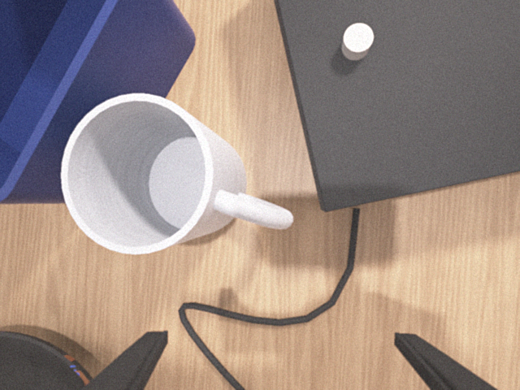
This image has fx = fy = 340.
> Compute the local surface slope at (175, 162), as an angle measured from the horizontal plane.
approximately 0°
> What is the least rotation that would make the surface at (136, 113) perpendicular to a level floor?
approximately 0°
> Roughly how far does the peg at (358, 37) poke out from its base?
approximately 10 mm
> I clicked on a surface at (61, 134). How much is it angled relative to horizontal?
approximately 90°
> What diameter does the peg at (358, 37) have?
approximately 14 mm
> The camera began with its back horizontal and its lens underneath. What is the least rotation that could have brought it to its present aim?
approximately 8°
